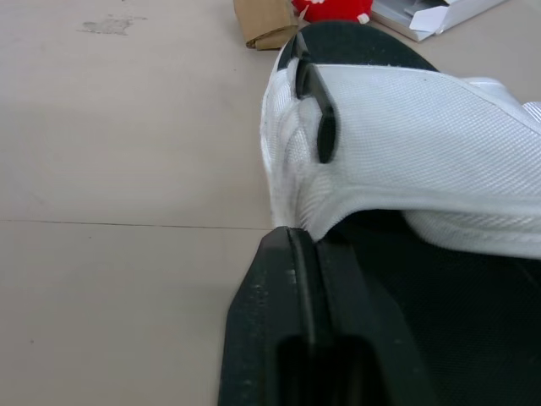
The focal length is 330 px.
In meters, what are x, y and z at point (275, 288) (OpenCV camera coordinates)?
(0.001, 0.016, 0.061)

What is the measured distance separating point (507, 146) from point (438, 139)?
21 mm

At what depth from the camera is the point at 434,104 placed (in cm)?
10.4

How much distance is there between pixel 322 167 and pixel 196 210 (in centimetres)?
7.9

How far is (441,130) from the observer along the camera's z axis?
97 millimetres

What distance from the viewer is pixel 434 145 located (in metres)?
0.09

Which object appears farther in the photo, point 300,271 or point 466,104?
point 466,104

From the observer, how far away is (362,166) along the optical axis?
0.08 meters

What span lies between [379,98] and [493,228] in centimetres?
5.0

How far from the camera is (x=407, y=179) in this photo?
0.08m

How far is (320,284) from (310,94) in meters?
0.06

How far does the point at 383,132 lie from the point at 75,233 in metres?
0.12

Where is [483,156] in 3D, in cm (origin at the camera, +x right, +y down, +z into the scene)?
(5.9, -1.4, 9.1)

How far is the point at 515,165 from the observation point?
8.9 centimetres

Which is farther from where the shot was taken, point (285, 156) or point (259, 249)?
point (285, 156)

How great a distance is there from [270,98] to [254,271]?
7.5 centimetres

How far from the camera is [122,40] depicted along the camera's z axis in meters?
0.20

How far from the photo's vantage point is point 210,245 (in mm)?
136

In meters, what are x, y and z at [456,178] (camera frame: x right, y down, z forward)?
(0.047, -0.007, 0.084)

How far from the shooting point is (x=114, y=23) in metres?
0.21
